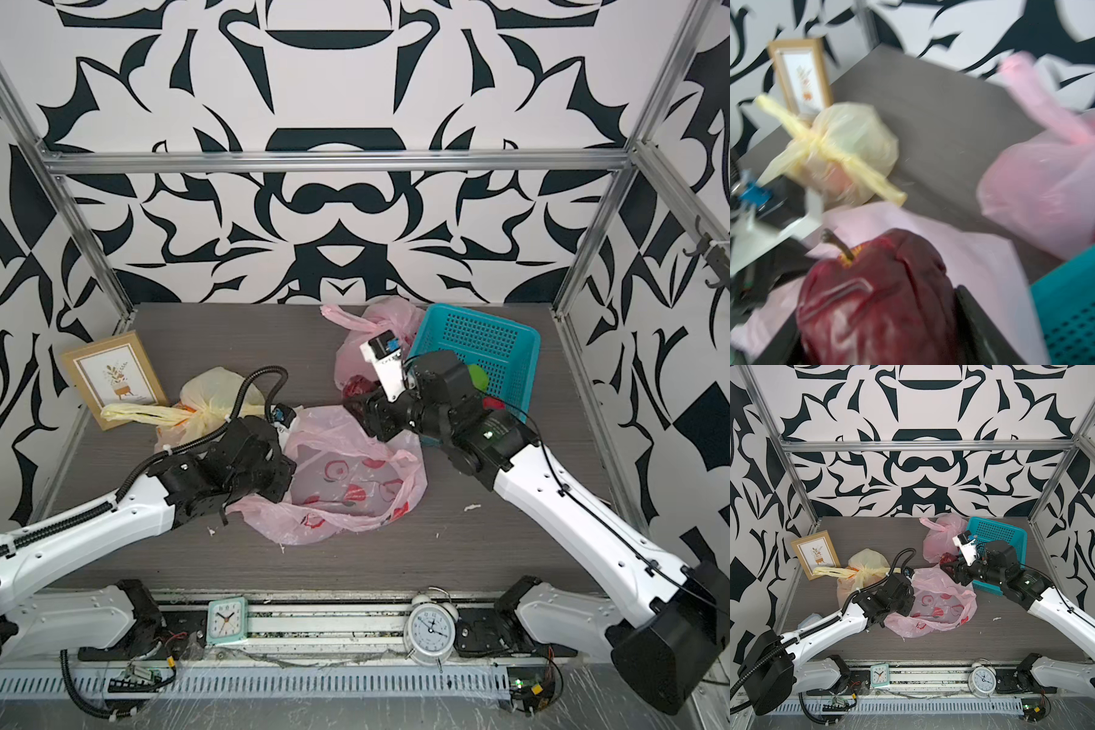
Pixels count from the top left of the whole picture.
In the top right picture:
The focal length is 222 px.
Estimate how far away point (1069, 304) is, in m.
0.270
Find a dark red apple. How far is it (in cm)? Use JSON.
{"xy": [877, 291], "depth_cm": 6.2}
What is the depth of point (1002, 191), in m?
0.322
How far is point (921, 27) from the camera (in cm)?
61.6
